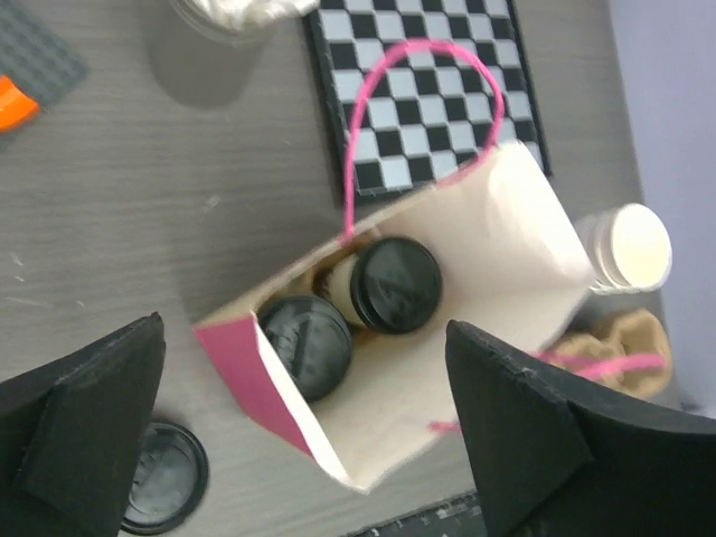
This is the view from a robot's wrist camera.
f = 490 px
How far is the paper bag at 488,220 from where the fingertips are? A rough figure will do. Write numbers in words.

two hundred fifty-five millimetres

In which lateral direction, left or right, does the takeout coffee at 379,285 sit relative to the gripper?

right

